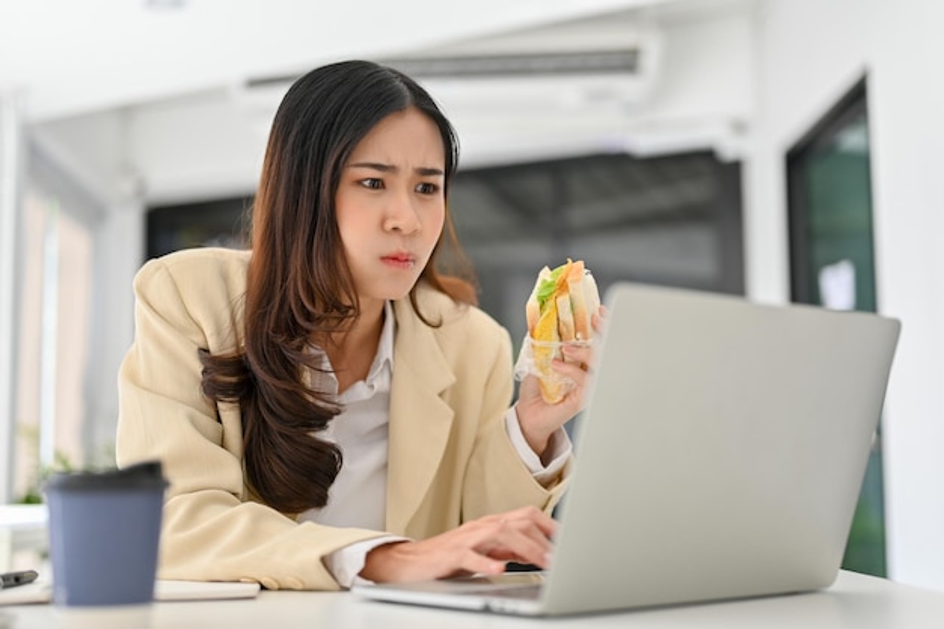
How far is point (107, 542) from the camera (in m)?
0.87
